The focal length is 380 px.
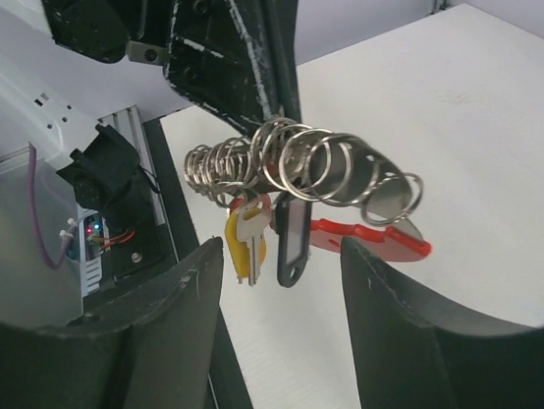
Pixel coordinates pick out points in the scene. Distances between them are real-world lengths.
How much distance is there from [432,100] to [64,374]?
2.245 feet

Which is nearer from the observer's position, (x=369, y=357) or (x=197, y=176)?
(x=369, y=357)

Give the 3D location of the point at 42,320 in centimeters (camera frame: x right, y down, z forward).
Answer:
(-29.1, 14.7, 49.3)

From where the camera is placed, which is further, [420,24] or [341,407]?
[420,24]

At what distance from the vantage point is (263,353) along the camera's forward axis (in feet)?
1.354

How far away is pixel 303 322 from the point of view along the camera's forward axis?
42.6 centimetres

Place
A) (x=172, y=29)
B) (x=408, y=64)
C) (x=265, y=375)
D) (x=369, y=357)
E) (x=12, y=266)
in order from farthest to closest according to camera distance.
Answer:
(x=408, y=64)
(x=12, y=266)
(x=265, y=375)
(x=172, y=29)
(x=369, y=357)

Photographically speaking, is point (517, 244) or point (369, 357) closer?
point (369, 357)

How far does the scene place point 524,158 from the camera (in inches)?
20.20

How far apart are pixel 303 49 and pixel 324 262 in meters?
0.581

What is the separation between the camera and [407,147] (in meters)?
0.572

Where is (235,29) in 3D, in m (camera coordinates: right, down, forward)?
(-0.016, -0.077, 0.169)

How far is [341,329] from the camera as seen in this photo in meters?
0.412

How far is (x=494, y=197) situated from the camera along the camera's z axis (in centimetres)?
48.2

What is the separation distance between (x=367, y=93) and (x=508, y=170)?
274 mm

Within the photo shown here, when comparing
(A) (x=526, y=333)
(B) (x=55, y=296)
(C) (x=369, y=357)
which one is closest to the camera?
(A) (x=526, y=333)

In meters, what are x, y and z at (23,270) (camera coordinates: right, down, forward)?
(-0.355, 0.095, 0.555)

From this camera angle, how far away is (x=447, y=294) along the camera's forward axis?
413 millimetres

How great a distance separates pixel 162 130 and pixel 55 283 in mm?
328

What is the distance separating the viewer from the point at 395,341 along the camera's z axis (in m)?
0.078

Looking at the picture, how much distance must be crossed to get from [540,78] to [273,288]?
565mm

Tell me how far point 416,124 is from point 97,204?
1.585ft

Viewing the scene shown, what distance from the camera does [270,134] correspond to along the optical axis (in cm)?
13.9
